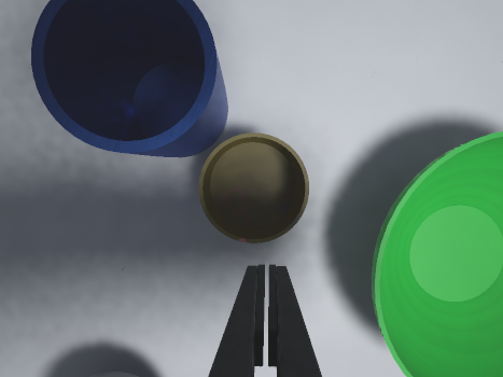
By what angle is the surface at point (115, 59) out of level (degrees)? 89°
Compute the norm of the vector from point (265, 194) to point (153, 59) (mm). 77 mm
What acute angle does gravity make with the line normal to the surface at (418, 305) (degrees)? 41°
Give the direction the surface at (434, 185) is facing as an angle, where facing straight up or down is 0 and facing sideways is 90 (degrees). 47°
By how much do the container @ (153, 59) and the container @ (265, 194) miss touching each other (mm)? 5 mm
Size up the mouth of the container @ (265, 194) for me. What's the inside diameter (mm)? 41 mm
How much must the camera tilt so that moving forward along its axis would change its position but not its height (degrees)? 87°
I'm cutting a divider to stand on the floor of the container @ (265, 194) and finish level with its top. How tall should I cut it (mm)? 27 mm
